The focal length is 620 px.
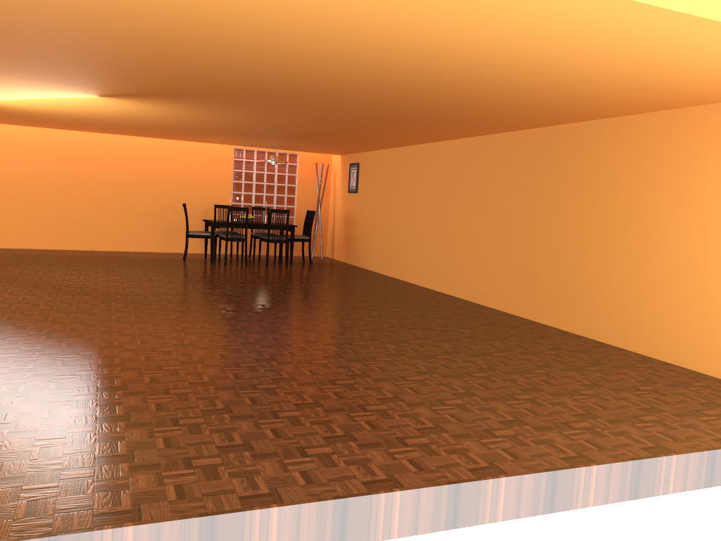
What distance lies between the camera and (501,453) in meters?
2.47

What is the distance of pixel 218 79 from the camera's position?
418 centimetres

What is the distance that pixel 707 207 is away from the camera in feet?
13.1

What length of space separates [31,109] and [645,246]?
6.06 meters

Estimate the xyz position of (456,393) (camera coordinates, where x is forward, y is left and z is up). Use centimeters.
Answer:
(324, -50, -64)

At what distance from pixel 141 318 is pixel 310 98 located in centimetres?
208

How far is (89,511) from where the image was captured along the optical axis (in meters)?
1.83

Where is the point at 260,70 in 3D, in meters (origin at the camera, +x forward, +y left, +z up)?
(3.80, 0.61, 1.22)

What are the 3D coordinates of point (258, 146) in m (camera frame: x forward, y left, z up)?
(9.54, 1.57, 1.89)

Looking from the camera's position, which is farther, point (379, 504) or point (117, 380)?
point (117, 380)

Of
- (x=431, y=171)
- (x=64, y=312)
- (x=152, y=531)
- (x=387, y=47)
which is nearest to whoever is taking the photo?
(x=152, y=531)

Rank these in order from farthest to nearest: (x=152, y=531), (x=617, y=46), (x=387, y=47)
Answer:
1. (x=387, y=47)
2. (x=617, y=46)
3. (x=152, y=531)

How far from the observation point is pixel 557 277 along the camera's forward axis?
17.4ft

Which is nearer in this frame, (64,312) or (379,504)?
(379,504)

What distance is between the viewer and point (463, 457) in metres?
2.40

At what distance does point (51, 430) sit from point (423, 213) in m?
5.65

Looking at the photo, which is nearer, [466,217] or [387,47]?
[387,47]

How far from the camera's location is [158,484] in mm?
2028

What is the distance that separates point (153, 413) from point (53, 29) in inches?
77.6

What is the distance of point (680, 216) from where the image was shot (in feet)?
13.7

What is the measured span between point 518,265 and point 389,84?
250cm

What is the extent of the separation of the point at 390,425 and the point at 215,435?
74 cm

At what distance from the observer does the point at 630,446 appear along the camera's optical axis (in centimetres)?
263
